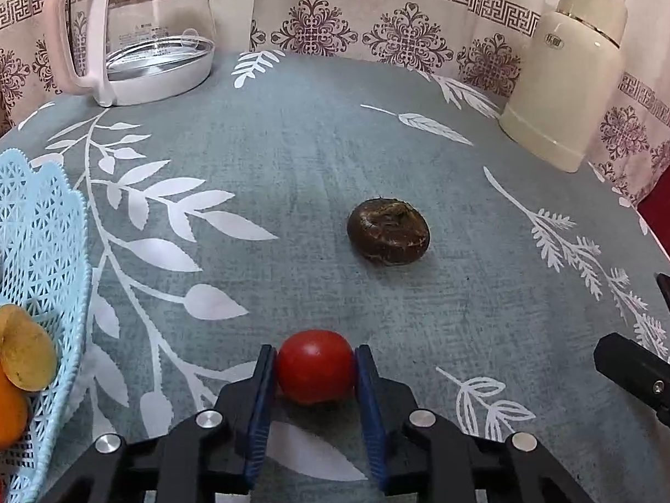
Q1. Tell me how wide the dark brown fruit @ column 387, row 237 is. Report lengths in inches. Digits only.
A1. 1.7

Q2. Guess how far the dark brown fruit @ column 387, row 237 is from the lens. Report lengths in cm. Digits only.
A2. 16.1

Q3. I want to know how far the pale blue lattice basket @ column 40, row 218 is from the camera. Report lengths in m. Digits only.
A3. 0.124

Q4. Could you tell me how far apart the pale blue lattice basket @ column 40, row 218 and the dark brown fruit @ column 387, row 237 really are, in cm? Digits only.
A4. 17.3

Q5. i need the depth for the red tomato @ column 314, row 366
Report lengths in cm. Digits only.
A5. 10.8

